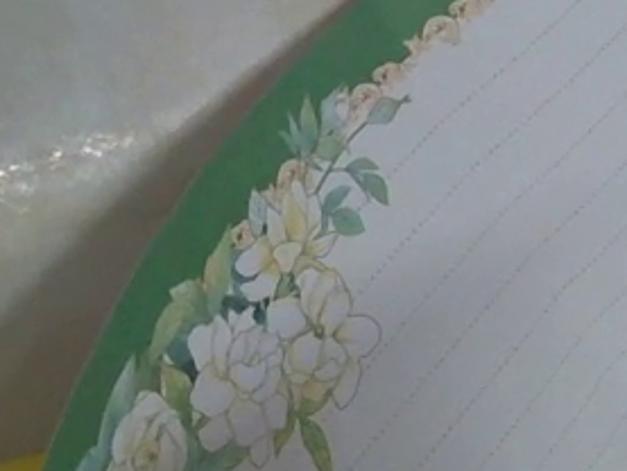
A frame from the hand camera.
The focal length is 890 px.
Query: Estimate the true distance between the spot at (614, 223) and the spot at (388, 401). Answer in millimetres. Number only.
Result: 52
Query: Can you tell how far the spot at (589, 177) is from the camera? Answer in millimetres. Number only.
Result: 147
Query: How far does the spot at (530, 320) lie from the point of view of this shot? Answer in millimetres. Number only.
Result: 144
Query: i need the depth for the spot at (388, 401)
Answer in millimetres. Number only.
Result: 133
Query: What is the depth value of the spot at (417, 182)? Answer in millimetres. Number only.
Result: 131
Query: How far does the spot at (589, 177) sit from the spot at (530, 320)? Answer in millimetres. Number only.
Result: 26
Query: how far away is the spot at (614, 223) from the camera in this shot
Answer in millimetres. Number only.
Result: 150
